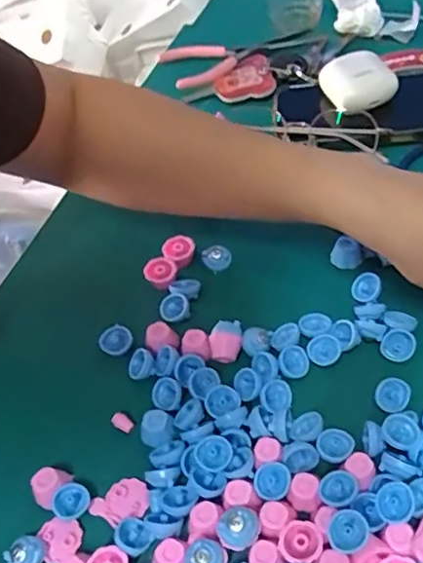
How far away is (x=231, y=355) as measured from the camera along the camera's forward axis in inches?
12.90

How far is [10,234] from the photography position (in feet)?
2.863

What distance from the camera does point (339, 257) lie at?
1.203 ft

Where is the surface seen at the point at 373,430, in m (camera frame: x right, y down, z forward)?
(0.084, 0.077, 0.278)

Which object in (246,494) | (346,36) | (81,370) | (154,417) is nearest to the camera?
(246,494)

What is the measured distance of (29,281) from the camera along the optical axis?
15.69 inches

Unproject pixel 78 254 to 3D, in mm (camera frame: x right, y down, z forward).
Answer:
(-92, -17, 407)

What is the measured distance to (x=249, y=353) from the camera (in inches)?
12.87

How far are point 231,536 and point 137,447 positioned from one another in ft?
0.264

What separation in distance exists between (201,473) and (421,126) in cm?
29.8

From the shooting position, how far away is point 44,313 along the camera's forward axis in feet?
1.243

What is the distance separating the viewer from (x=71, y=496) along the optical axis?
291 mm

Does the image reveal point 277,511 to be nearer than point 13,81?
Yes

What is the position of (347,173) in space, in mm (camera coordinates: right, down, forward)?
(72, -56, 301)

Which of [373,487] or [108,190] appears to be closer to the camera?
[373,487]

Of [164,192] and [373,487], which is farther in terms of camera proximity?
[164,192]

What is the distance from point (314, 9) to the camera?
0.567 m

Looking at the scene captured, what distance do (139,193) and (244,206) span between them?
0.075m

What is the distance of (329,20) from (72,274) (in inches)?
14.38

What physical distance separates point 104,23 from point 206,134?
635mm

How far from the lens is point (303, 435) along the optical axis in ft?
0.946

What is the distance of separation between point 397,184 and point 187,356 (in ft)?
0.491

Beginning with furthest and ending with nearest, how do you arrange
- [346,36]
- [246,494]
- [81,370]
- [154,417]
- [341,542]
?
[346,36] → [81,370] → [154,417] → [246,494] → [341,542]
